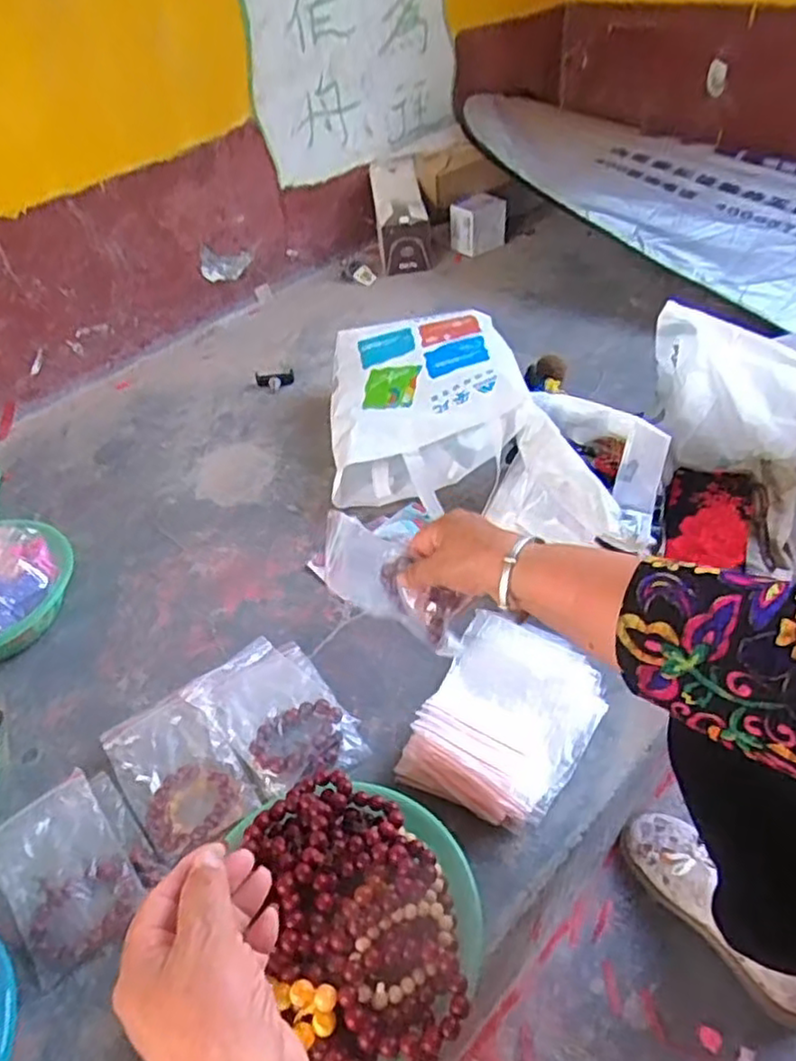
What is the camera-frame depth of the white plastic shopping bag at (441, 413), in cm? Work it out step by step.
Edge pixels: (435, 315), (435, 517)
Actual span across the view ≈ 30.9 cm
Span in the image = 517 - 315 = 202 px
Focal length ≈ 680 px
Depth = focal length × actual span / span in the image = 680 × 30.9 / 202 = 104.0 cm
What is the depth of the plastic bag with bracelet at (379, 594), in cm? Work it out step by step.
Edge pixels: (332, 510), (457, 652)
Actual span across the view ≈ 16.3 cm
Span in the image = √((457 - 332)² + (652 - 510)²) = 189 px
Depth = focal length × actual span / span in the image = 680 × 16.3 / 189 = 58.6 cm
